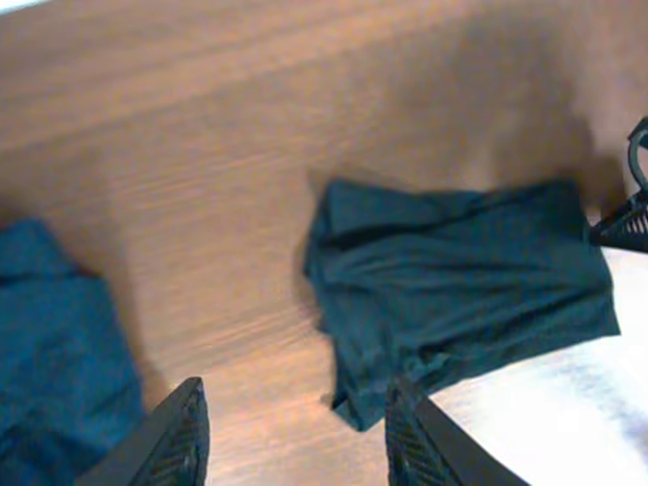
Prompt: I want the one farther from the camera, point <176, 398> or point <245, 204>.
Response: Point <245, 204>

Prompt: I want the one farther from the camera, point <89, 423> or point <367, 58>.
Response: Point <367, 58>

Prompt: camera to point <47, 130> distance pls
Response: 44.0 cm

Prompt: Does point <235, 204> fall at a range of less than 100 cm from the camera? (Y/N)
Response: Y

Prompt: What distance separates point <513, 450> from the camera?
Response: 44.0 cm

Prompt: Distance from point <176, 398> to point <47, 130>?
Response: 46.9 cm

